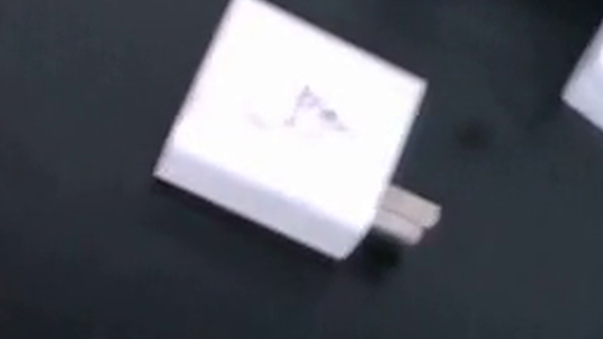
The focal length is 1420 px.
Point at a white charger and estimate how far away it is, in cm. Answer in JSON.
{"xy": [290, 130], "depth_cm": 36.2}
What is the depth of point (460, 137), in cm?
41.1
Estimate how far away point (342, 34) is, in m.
0.407
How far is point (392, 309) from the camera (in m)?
0.386
